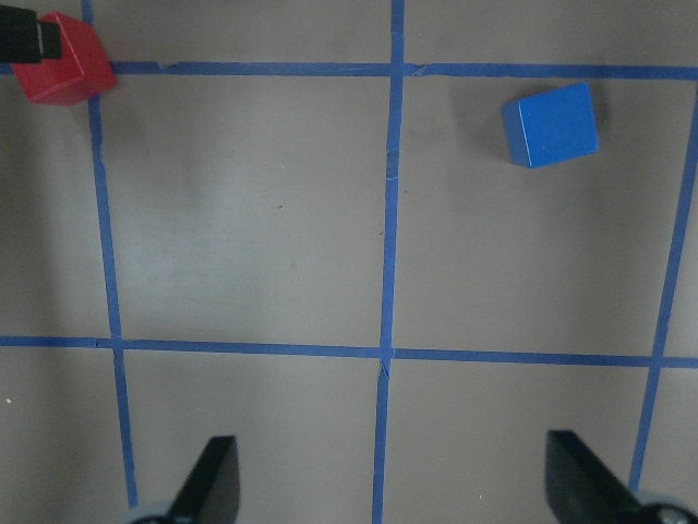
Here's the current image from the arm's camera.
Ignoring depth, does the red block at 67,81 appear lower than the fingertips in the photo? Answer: No
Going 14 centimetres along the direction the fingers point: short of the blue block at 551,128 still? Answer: Yes
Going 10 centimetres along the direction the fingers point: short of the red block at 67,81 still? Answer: Yes
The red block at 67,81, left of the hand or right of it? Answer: left
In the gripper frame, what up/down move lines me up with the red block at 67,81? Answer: Up: 16.4 centimetres
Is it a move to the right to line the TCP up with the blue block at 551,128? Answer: Yes
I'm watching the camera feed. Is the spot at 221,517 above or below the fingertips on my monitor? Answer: Below
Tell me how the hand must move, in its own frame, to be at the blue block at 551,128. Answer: Right: 12.7 centimetres, then up: 12.9 centimetres, then forward: 21.0 centimetres
